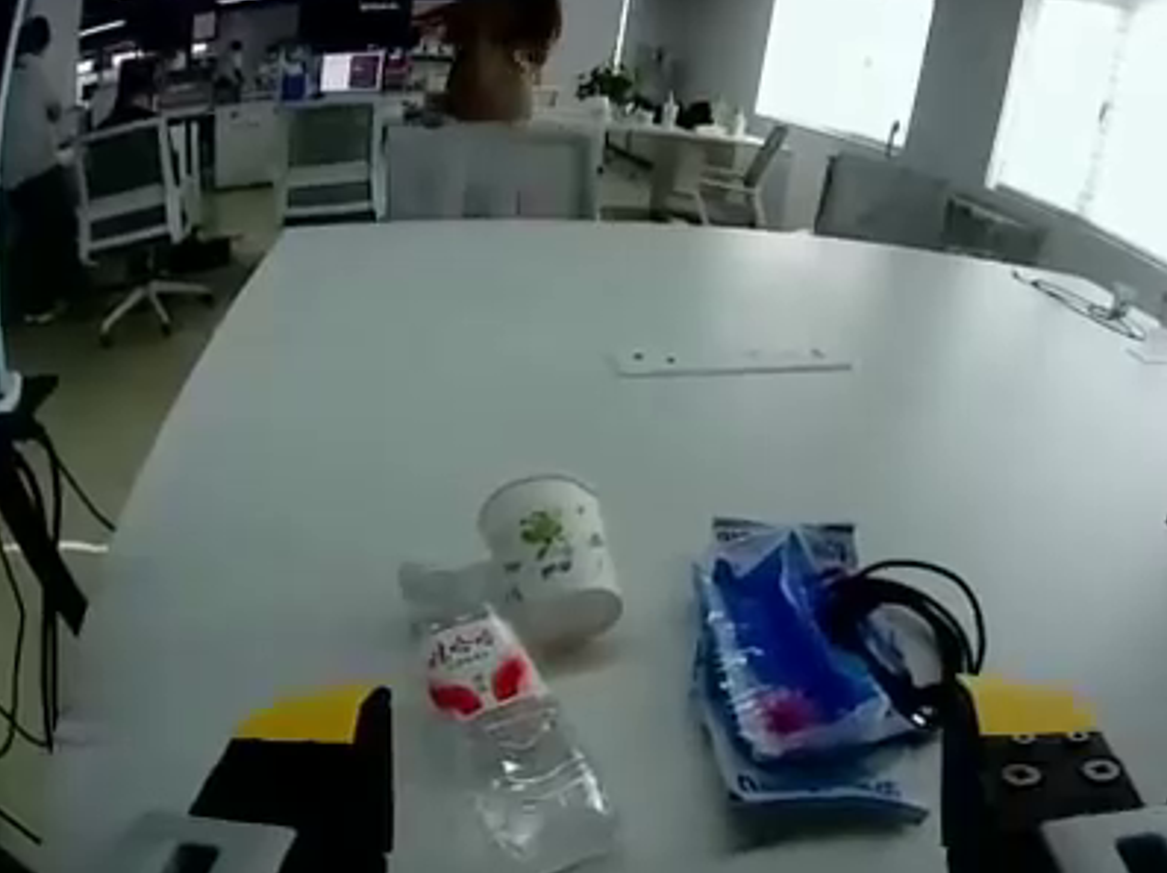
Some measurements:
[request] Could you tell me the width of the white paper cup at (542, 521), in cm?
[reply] Best guess: 5.9 cm.
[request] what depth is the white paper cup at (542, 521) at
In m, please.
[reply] The white paper cup at (542, 521) sits about 0.333 m away.
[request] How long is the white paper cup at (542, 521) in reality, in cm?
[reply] Probably 9.6 cm.
